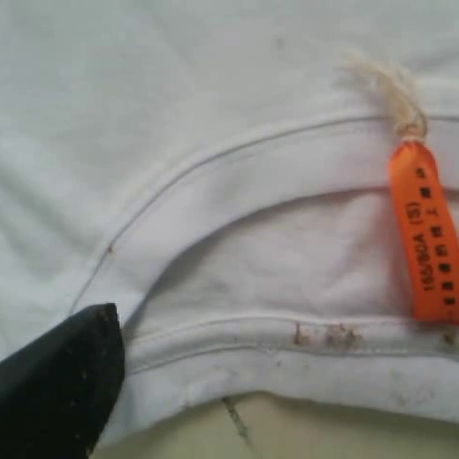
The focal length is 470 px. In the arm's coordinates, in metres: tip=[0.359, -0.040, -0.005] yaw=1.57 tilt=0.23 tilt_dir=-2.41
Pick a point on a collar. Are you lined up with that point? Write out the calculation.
Collar: at (283, 190)
Spot straight below the gripper: (312, 314)
Gap right in the image ≈ -0.008 m
Gap up in the image ≈ 0.035 m
Image right, in the arm's axes = (cos(yaw), sin(yaw)) = (cos(1.57), sin(1.57)) = (0.001, 1.000)
Image up, in the arm's axes = (-sin(yaw), cos(yaw)) = (-1.000, 0.001)
Move = gap right · image right + gap up · image up = -0.008 · (0.001, 1.000) + 0.035 · (-1.000, 0.001) = (-0.035, -0.008) m
New position = tip + move = (0.359, -0.040) + (-0.035, -0.008) = (0.324, -0.048) m
Length of the move = √((-0.035)² + (-0.008)²) = 0.036 m
Lined up (within 0.02 m)? 0.036 ≥ 0.02, so no
